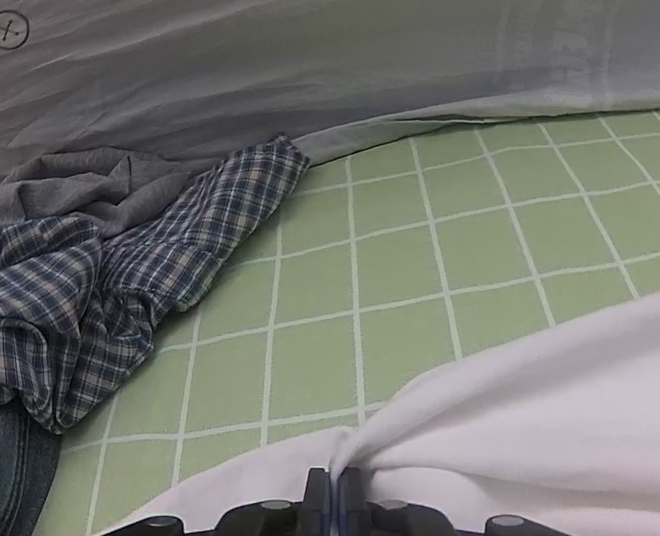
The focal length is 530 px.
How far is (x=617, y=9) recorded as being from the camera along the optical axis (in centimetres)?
24.5

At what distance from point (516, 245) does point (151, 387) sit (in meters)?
0.171

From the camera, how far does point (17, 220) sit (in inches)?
9.62

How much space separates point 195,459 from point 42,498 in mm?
82

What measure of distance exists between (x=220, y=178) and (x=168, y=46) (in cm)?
8.3

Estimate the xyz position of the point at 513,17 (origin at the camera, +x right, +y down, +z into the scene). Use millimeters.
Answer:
(95, -138, 254)

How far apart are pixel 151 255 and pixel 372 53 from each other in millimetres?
154

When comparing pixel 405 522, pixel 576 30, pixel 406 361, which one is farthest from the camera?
pixel 576 30

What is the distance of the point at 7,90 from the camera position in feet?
0.924

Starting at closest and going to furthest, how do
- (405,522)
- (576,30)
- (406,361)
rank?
(405,522), (406,361), (576,30)

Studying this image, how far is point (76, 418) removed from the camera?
0.708 ft

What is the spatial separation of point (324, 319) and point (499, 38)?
0.180 m

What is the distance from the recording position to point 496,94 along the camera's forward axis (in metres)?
0.285

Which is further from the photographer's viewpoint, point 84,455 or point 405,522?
point 84,455

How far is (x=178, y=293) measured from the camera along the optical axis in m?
0.239

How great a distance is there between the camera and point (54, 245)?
0.234m

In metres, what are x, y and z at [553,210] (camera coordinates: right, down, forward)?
(0.100, -0.029, 0.229)

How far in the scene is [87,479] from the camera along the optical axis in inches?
7.97

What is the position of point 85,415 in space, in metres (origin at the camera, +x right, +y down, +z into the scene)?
(-0.115, 0.065, 0.228)

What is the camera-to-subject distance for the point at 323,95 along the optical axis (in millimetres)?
292

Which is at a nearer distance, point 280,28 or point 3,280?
point 3,280

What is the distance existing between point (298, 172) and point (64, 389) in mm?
159

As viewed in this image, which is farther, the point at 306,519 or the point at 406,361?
the point at 406,361
